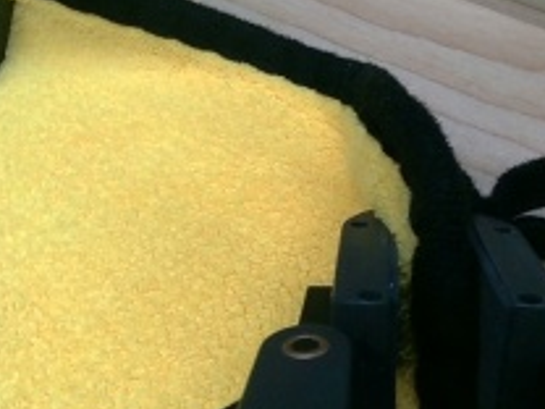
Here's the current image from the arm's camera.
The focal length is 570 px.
camera to pixel (150, 127) distance pls
No need to be exact. Spell it out.
thirteen centimetres
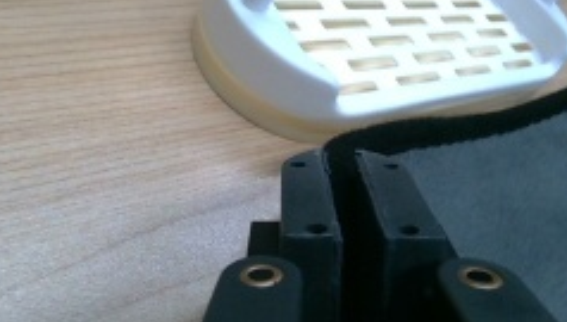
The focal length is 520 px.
camera to pixel (334, 39) distance pls
No need to be exact. Spell it out.
seventeen centimetres
